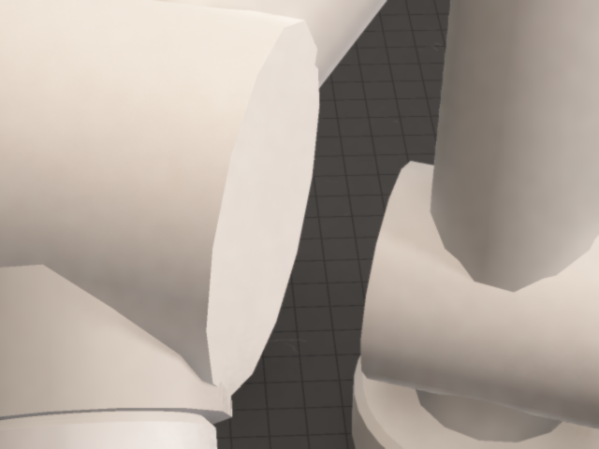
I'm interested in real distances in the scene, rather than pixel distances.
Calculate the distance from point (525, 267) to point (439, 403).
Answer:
0.097 m
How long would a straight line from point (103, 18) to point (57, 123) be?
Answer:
0.035 m
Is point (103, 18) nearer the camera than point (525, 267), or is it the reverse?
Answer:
point (103, 18)
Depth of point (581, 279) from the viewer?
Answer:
0.793 m
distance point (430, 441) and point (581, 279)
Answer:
0.114 m
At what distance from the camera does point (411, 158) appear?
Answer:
1.079 m
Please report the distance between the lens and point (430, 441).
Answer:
0.853 m
